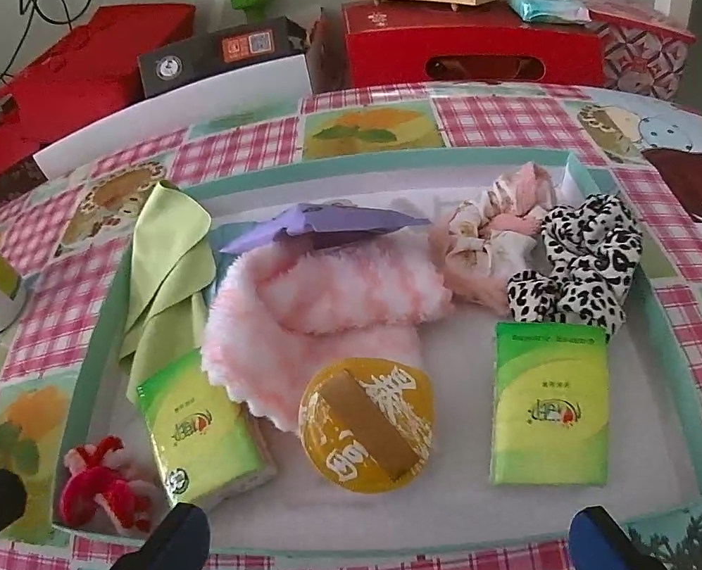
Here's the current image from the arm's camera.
Q1. Is pixel (324, 156) in front of pixel (441, 568), as seen from the camera? Answer yes or no.
A1. No.

Q2. How far is pixel (456, 334) from me, looking through this camera, in centimeters?
A2. Around 20 cm.

Q3. Which is nearer to us in this shot, pixel (79, 469) or pixel (155, 159)?
A3. Pixel (79, 469).

Q4. What's the camera depth reading for pixel (89, 493), in centimeters?
A4. Around 15 cm.

Q5. Depth of pixel (324, 131) from the viewer, in centimeters?
A5. Around 36 cm.

Q6. What is the Euclidean distance between pixel (456, 334) and pixel (79, 469), in centimeters?
A6. Around 19 cm.

